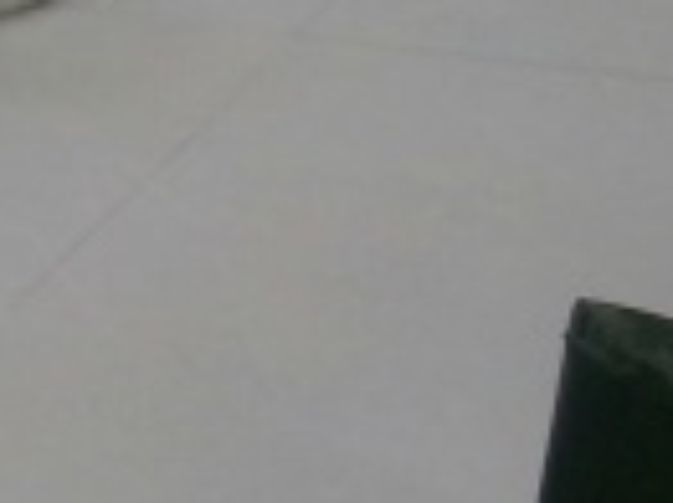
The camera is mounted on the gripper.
Judging by eye, the surface at 480,356 is 21.5 cm from the camera.
Judging by eye, the surface at 562,17 is 32.8 cm from the camera.
Judging by eye, the surface at 459,7 is 33.8 cm from the camera.
Judging by eye, the surface at 608,64 is 30.3 cm from the camera.
